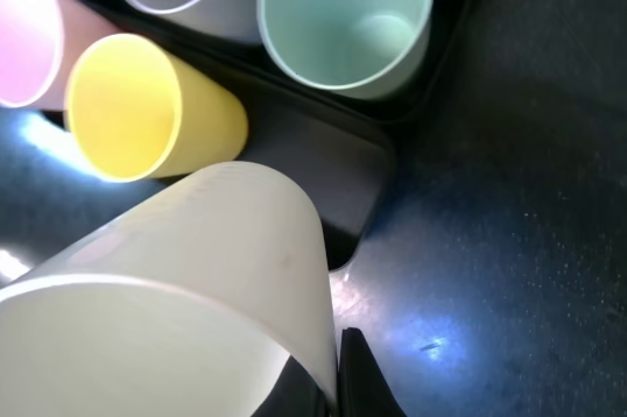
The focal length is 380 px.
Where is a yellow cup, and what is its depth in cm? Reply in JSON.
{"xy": [135, 105], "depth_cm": 23.0}
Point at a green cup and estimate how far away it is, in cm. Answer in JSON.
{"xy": [345, 42], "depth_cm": 23.9}
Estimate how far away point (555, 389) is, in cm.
22.6
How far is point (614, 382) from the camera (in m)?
0.22
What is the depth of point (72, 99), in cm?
20.7
